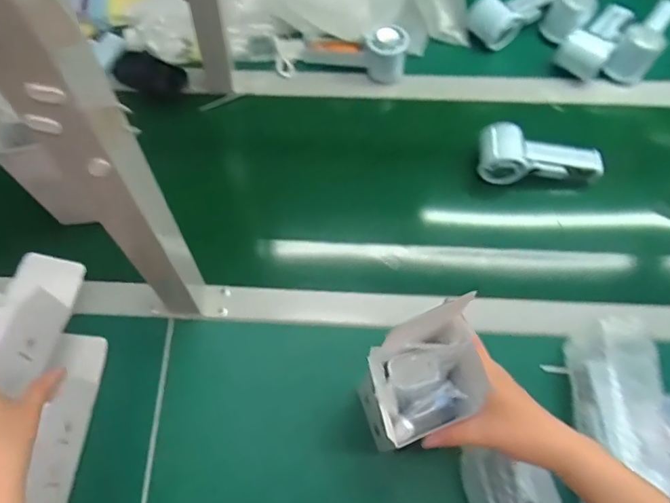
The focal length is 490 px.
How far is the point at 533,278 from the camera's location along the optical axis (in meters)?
1.311

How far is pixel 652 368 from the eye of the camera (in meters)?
0.528

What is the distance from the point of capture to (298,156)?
920mm

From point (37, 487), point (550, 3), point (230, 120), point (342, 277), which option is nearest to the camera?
point (37, 487)

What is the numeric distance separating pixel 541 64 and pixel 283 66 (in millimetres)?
396

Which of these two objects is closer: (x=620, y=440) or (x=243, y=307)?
(x=620, y=440)

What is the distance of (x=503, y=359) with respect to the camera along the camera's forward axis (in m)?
0.605

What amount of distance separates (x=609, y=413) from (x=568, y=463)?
14.7 cm

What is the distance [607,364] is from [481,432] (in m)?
0.209

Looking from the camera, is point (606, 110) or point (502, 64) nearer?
point (502, 64)

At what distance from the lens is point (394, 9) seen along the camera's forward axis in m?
0.773

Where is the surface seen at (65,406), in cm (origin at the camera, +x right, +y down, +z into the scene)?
(-27.7, 15.9, 47.9)

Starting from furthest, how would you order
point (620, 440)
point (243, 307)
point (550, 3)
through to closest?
1. point (550, 3)
2. point (243, 307)
3. point (620, 440)

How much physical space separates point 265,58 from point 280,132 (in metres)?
0.176

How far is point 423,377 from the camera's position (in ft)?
1.325

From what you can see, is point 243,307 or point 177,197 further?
point 177,197

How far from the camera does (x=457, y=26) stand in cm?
75.8

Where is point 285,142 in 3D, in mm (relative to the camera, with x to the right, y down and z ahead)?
(-95, -203, 907)

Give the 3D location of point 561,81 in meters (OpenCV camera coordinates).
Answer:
(0.339, -0.257, 0.781)

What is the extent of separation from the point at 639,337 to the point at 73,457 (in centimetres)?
60.0

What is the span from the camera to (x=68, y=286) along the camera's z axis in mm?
514

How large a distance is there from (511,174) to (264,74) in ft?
1.247

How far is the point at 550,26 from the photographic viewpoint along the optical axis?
75.9 centimetres
